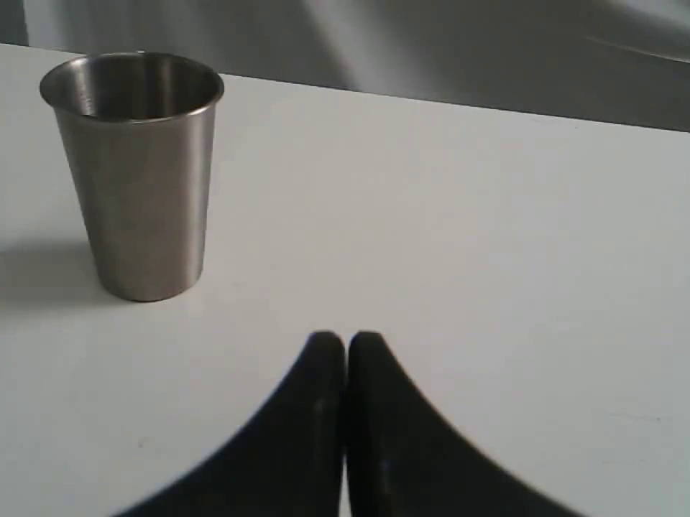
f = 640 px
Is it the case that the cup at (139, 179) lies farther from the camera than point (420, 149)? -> no
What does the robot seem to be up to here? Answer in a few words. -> Possibly approaching a metal cup
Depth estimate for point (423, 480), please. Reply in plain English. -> About 0.074 metres.
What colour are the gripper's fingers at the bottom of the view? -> Black
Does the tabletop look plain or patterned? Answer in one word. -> Plain
